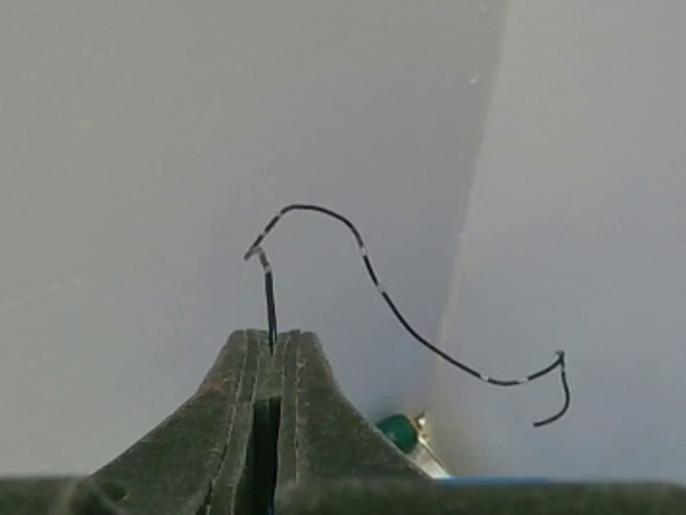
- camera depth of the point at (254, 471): 3.2 in
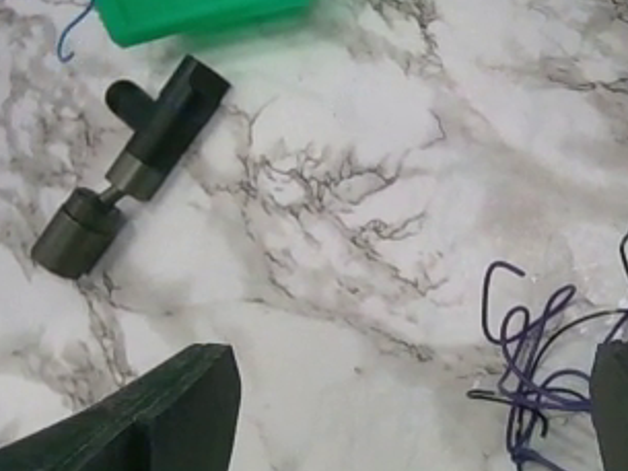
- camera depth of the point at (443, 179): 13.2 in
